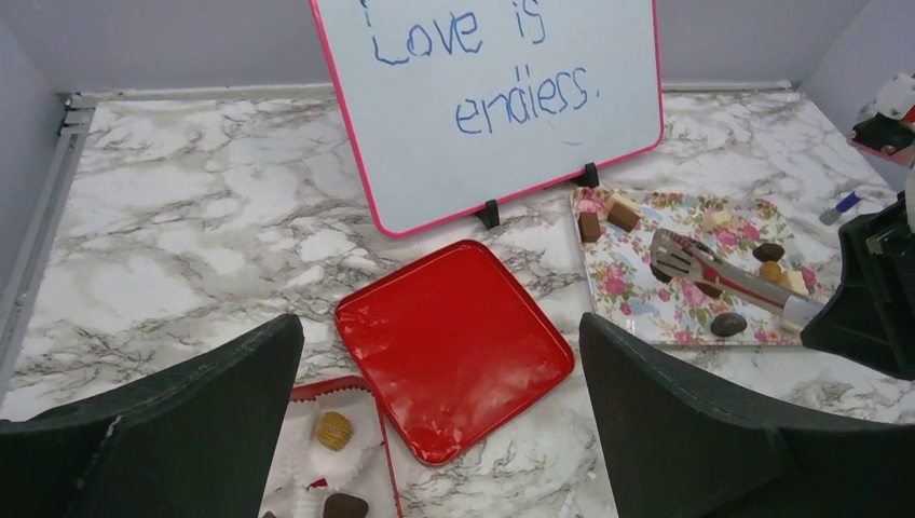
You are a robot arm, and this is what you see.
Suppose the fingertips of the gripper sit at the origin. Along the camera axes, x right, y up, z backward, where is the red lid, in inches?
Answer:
[0.3, -2.7, -12.1]
